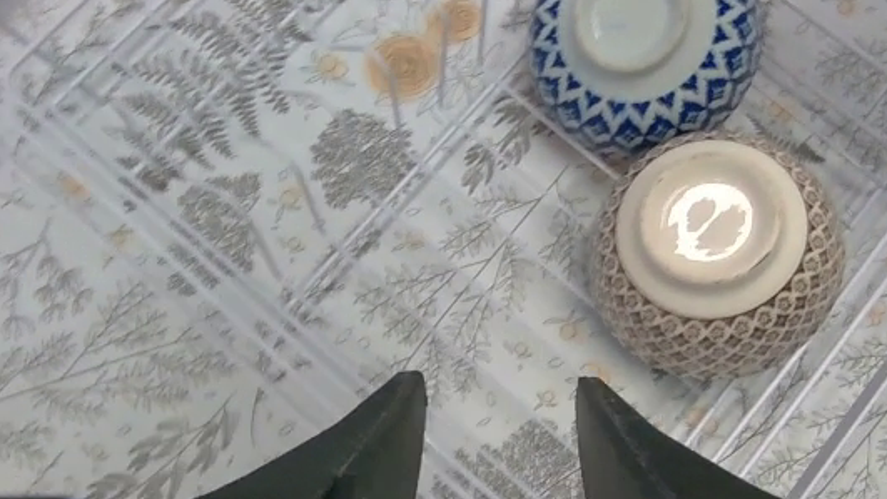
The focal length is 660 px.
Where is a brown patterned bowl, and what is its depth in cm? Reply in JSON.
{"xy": [715, 237], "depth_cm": 25.4}
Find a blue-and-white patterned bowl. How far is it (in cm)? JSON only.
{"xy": [645, 37], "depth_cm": 28.0}
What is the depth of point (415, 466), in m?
0.14
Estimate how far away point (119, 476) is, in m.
0.33
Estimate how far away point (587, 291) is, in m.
0.35
